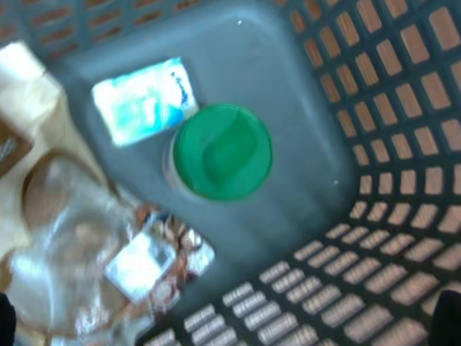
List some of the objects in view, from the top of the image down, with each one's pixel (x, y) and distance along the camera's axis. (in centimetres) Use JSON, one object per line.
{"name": "blue white packet", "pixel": [135, 107], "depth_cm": 28.9}
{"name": "green lidded container", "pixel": [222, 153], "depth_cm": 24.7}

